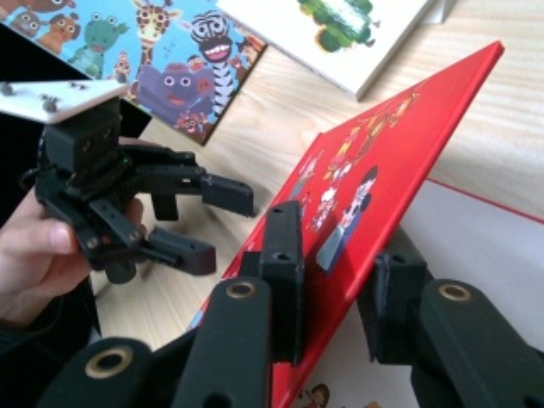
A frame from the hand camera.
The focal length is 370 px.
viewer distance to pixel column 352, row 340 = 17.1 cm.
real distance the white page at column 527, row 274 to the red cover at column 373, row 170 = 8.6 cm.
front-most of the red cover at column 373, row 170, the white page at column 527, row 274 = The red cover.
depth at pixel column 252, row 155 = 30.6 cm.
pixel column 396, row 29 depth (from camera) = 23.2 cm.
pixel column 471, row 89 depth from viewpoint = 7.7 cm.
